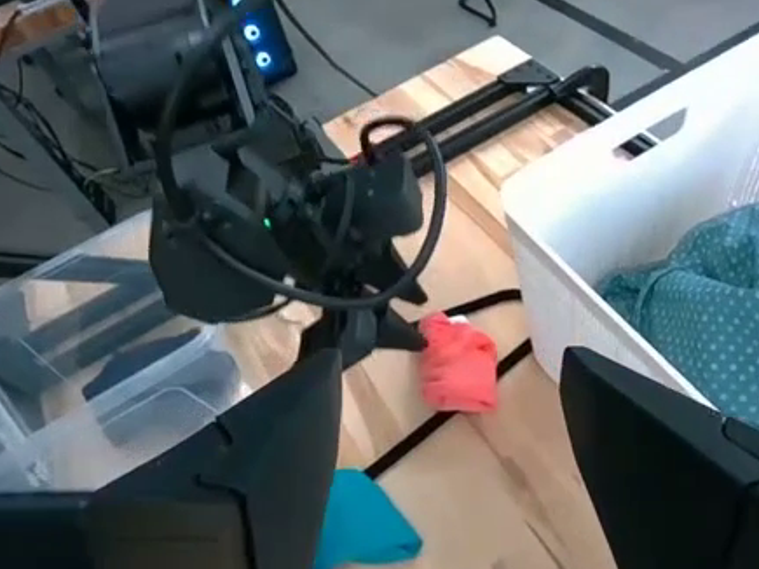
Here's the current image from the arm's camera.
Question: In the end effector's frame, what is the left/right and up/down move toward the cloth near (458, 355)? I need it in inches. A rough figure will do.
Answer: right 1 inch; down 8 inches

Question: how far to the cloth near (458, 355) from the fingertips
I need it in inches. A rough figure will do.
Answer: 16 inches

